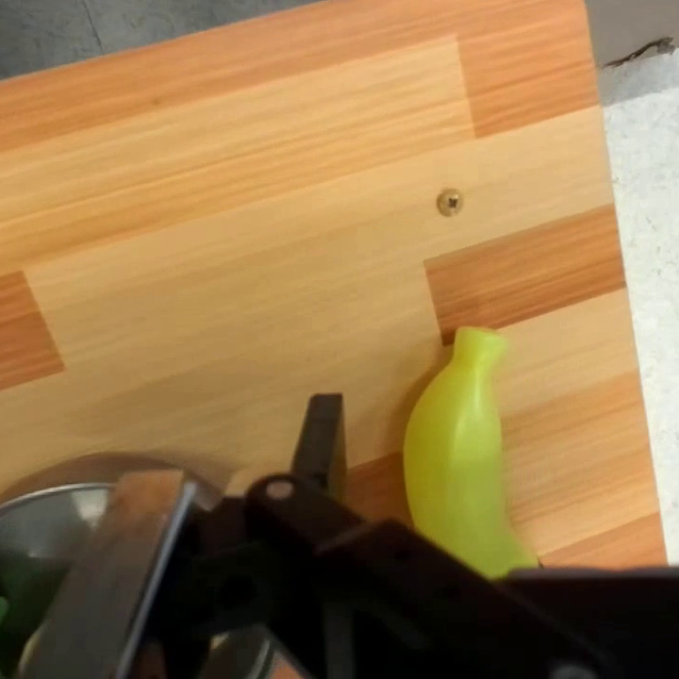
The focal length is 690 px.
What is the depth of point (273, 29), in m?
0.190
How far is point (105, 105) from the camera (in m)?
0.185
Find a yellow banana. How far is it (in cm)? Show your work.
Position in the image: (457, 461)
Edge pixels: (403, 463), (503, 449)
Size in pixels = √((503 - 403)² + (463 - 449)²) = 101 px
Physical size ≈ 3.4 cm
Depth = focal length × physical size / size in pixels = 690 × 3.4 / 101 = 23.2 cm
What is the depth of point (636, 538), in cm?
26.4
